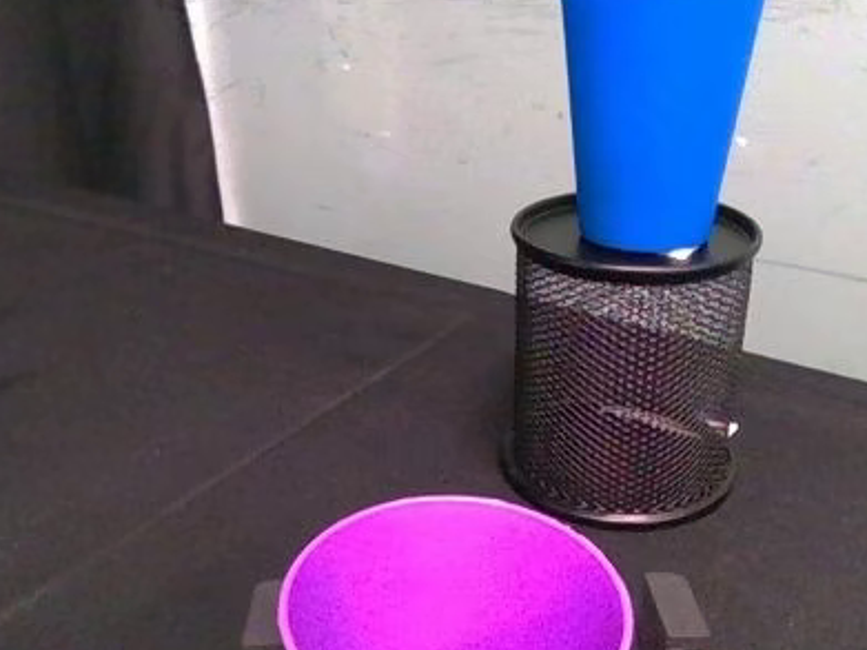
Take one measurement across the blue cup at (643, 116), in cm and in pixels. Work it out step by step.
True span ≈ 5.0 cm
Edges: (573, 118), (737, 114)
Apparent span = sqrt((737 - 573)^2 + (118 - 114)^2) = 164 px
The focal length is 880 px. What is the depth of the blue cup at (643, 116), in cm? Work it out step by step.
Distance = focal length * true span / apparent span = 880 * 5.0 / 164 = 26.8 cm
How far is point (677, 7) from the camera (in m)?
0.247
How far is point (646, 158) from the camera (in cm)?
27.1
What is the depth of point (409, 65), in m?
0.850
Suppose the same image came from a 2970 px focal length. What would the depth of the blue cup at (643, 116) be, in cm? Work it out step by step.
Distance = focal length * true span / apparent span = 2970 * 5.0 / 164 = 90.5 cm
